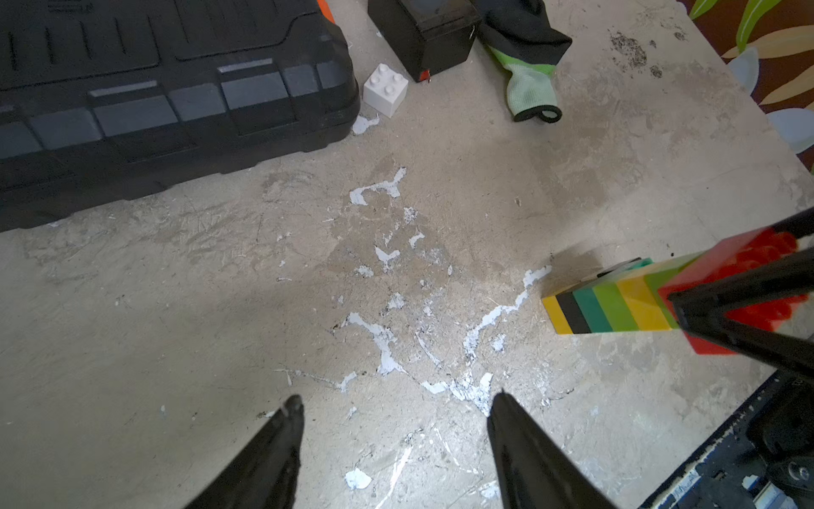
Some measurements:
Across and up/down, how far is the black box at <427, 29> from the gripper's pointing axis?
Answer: Right: 2.2 centimeters and up: 13.9 centimeters.
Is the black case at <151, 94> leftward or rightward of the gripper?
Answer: Left.
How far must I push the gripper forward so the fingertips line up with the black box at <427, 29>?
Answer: 25.3 centimeters.
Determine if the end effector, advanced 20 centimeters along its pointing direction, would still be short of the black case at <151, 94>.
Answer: No.
